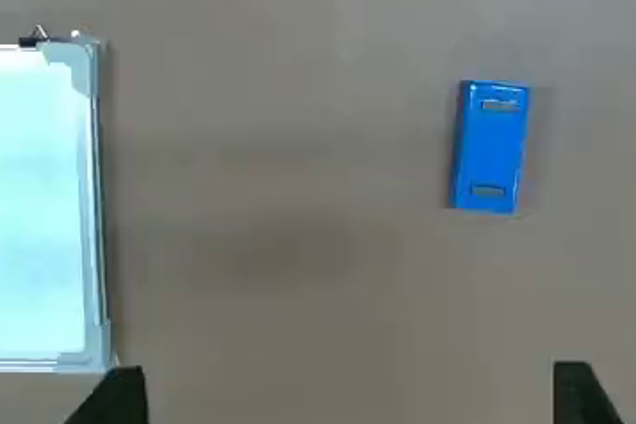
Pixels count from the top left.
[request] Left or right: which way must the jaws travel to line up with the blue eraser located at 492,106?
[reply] right
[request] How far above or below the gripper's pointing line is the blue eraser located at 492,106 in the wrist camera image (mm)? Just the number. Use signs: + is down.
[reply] -23
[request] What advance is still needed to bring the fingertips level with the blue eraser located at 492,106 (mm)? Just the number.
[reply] 418
